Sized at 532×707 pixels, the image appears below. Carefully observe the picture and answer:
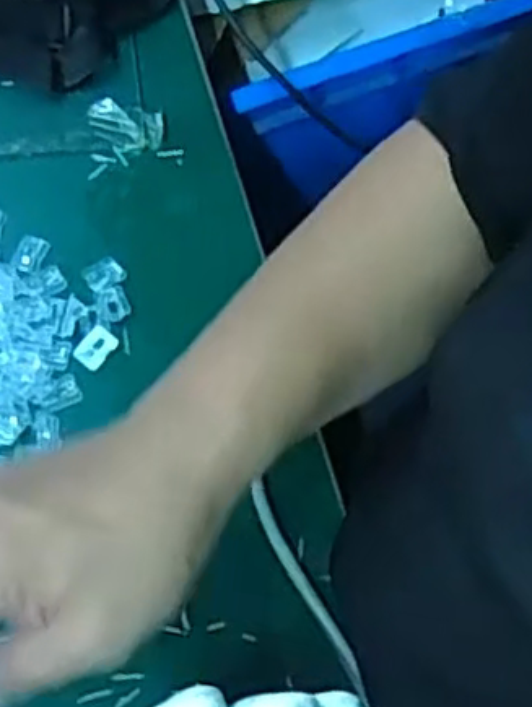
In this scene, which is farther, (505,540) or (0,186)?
(0,186)

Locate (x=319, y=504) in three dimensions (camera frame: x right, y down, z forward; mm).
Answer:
(25, 72, 475)

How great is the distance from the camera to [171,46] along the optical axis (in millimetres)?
608

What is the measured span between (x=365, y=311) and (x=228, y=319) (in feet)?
0.185

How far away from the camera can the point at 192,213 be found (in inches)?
21.27

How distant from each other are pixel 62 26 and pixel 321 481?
0.315m

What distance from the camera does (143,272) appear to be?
20.52 inches

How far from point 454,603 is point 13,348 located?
0.835ft

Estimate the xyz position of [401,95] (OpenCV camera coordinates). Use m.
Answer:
(0.100, -0.194, 0.723)

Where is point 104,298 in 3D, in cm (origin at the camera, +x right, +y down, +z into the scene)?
(-8.6, -3.0, 51.0)

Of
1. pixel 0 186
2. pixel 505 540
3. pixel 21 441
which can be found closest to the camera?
pixel 505 540

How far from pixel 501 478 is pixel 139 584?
0.424 ft

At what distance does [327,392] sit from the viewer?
401mm

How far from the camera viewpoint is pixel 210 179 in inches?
21.74

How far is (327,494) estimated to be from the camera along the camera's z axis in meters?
0.477

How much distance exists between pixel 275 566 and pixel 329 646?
4.2cm

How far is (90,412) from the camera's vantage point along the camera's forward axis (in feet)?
1.606

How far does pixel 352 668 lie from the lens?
0.438 m

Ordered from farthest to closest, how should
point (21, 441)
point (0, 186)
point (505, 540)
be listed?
1. point (0, 186)
2. point (21, 441)
3. point (505, 540)

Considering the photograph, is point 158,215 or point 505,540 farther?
point 158,215

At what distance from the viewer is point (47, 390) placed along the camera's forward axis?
1.587 feet

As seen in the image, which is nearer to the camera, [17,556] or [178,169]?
[17,556]

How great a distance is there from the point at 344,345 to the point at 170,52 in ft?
0.958
